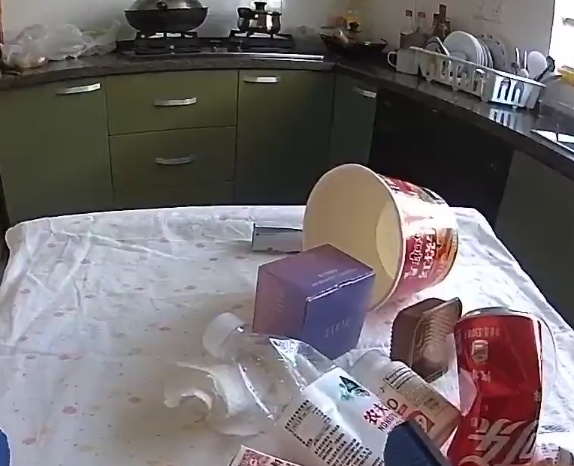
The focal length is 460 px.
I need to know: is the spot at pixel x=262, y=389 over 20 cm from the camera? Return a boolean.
True

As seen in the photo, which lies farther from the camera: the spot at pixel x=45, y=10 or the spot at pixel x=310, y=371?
spot at pixel x=45, y=10

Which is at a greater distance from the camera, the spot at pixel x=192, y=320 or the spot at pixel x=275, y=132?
spot at pixel x=275, y=132

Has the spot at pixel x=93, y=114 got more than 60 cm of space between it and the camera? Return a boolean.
True

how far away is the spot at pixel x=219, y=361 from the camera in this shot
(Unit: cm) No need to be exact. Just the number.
30

